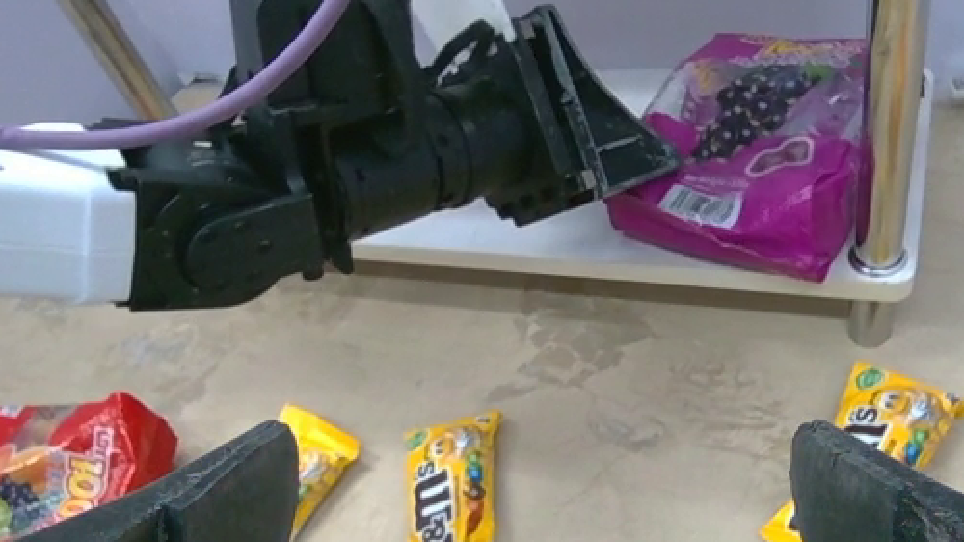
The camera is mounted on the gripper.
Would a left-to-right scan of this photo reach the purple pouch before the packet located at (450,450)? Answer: No
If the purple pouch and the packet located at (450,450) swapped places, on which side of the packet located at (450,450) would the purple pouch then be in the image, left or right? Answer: Left
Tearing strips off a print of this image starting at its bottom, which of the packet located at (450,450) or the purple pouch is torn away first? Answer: The packet
